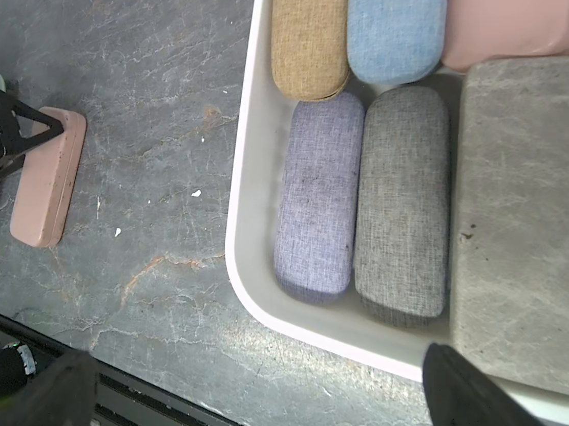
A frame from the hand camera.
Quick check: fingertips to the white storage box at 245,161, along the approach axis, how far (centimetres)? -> roughly 17.6 cm
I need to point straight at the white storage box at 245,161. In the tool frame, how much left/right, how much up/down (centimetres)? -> left by 1.4 cm, down by 2.5 cm
